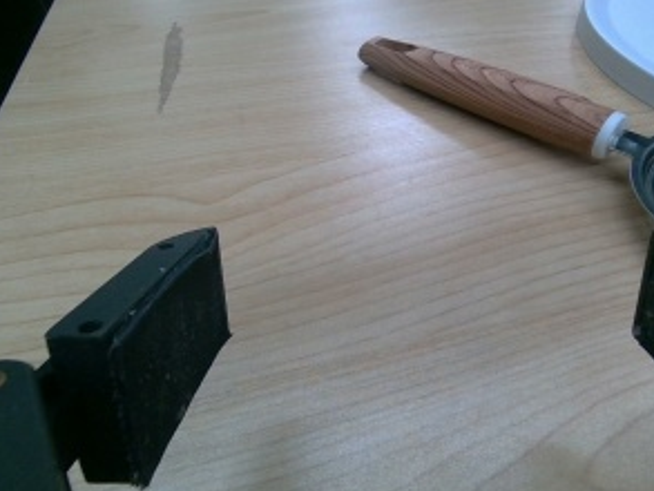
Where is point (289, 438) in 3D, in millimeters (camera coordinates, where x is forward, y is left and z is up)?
(118, 9, -47)

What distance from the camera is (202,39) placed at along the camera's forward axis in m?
0.27

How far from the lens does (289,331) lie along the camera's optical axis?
0.14m

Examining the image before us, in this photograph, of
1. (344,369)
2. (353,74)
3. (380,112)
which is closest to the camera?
(344,369)

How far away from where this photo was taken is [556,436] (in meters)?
0.11

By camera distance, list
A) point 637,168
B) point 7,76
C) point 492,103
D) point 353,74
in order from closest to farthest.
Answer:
point 637,168 < point 492,103 < point 353,74 < point 7,76

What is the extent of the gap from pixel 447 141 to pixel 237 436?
0.13 m

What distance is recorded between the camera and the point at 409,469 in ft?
0.36

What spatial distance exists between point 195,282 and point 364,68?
0.18 meters

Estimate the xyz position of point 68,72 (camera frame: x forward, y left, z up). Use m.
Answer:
(0.253, 0.127, 0.085)

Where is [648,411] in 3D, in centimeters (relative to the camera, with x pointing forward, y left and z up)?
(11.1, -7.9, -4.1)

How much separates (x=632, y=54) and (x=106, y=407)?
238 mm

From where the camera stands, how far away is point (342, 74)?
0.23 metres

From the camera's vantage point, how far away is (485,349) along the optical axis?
128mm

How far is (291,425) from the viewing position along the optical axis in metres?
0.12

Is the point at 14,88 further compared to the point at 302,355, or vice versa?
the point at 14,88

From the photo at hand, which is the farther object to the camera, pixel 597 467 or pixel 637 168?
pixel 637 168

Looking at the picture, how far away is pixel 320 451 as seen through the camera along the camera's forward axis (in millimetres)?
115

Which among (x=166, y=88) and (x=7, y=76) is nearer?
(x=166, y=88)

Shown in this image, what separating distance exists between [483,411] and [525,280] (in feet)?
0.15

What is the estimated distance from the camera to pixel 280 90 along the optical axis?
225 mm

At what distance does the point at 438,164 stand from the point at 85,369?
14.4cm

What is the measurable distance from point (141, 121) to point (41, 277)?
85 mm
